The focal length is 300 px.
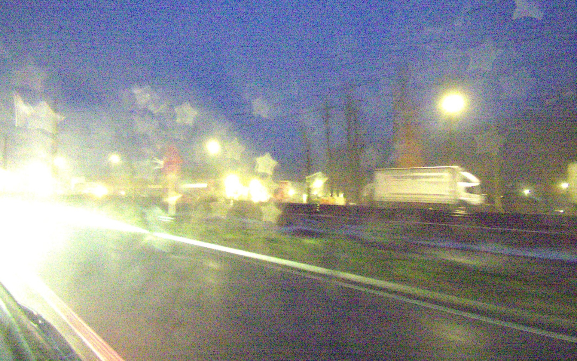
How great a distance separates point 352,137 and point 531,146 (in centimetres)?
2831

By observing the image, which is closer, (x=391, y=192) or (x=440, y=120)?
(x=391, y=192)

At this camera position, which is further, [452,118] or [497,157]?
[452,118]

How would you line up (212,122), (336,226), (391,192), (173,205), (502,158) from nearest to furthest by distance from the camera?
(336,226) → (212,122) → (173,205) → (391,192) → (502,158)

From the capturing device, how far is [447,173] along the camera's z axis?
25811 millimetres

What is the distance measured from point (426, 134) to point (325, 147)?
186 ft

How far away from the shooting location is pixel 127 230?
1028 cm

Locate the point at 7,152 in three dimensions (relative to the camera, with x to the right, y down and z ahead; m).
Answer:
(-55.98, -5.37, 60.59)

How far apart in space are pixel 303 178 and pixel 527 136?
39.6 meters

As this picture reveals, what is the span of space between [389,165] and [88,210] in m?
24.7

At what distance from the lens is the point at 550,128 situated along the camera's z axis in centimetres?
2747

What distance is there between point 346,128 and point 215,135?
45827 millimetres

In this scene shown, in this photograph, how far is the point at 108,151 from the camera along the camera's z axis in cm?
3831

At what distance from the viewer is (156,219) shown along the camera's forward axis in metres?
13.0

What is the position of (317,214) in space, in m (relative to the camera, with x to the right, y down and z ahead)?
(1.46, 1.45, 12.96)

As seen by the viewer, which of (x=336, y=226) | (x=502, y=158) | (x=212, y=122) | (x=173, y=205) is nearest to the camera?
(x=336, y=226)

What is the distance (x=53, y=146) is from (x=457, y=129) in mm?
56491

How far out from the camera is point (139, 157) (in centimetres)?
1064

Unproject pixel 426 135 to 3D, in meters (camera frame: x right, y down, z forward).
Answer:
(2.99, -0.90, 6.29)

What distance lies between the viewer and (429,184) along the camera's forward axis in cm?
2674

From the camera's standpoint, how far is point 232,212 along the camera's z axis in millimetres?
13746

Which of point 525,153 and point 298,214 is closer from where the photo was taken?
point 298,214

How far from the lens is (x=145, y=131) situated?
10.7 m
